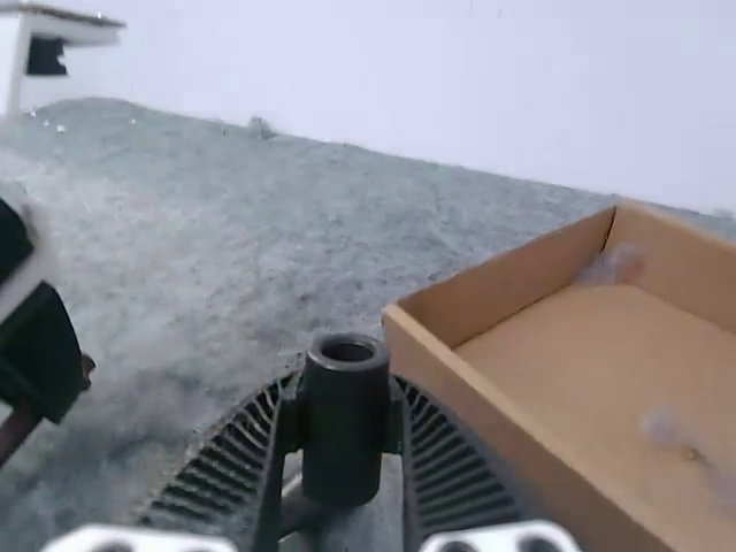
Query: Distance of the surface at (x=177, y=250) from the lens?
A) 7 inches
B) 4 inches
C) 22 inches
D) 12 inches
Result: D
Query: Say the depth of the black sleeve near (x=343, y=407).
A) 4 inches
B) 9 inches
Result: A
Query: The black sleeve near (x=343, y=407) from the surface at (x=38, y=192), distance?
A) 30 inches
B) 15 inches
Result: B
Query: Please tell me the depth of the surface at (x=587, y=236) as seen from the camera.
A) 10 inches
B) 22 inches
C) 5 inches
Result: A
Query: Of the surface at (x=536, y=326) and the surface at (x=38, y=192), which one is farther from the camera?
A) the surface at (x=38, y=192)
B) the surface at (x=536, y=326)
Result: A
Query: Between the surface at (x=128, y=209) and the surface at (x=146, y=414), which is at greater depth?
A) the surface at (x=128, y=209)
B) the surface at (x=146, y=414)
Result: A
